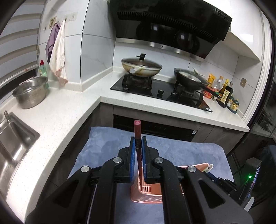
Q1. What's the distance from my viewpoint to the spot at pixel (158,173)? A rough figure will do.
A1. 7 centimetres

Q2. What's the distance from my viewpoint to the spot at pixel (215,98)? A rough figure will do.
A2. 89 centimetres

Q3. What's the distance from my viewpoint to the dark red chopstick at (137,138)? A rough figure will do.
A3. 12 centimetres

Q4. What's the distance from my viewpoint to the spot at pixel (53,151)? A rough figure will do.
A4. 25 centimetres

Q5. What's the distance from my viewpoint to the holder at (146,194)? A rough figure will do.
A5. 15 centimetres

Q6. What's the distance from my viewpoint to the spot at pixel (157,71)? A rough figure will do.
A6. 72 centimetres

